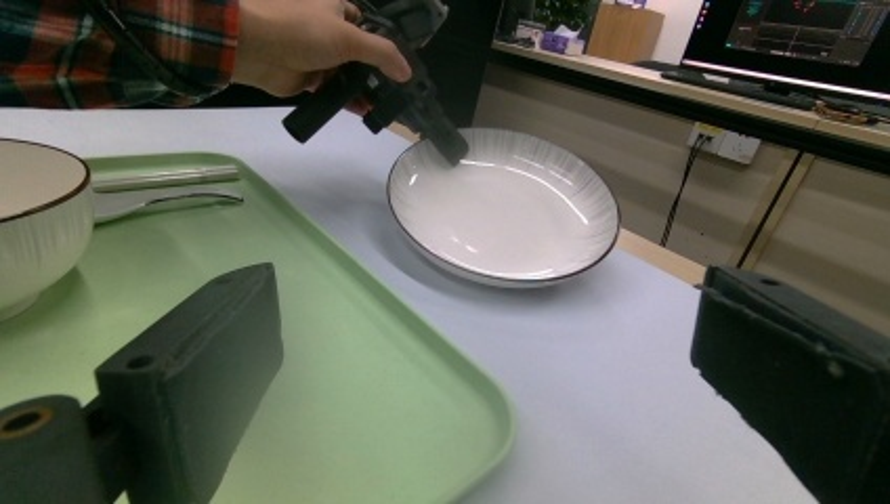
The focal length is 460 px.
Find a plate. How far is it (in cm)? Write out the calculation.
Location: (504, 211)
Endpoints: (391, 207), (618, 207)
Apparent span = 618 - 391 = 227 px
True span ≈ 17.5 cm
Depth = focal length * true span / apparent span = 460 * 17.5 / 227 = 35.5 cm
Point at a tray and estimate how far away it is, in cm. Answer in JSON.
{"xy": [347, 347], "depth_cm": 23.7}
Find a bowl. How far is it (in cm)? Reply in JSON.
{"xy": [30, 221], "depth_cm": 18.3}
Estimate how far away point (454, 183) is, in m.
0.387
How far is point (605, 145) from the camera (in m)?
1.583
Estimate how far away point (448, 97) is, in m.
1.280
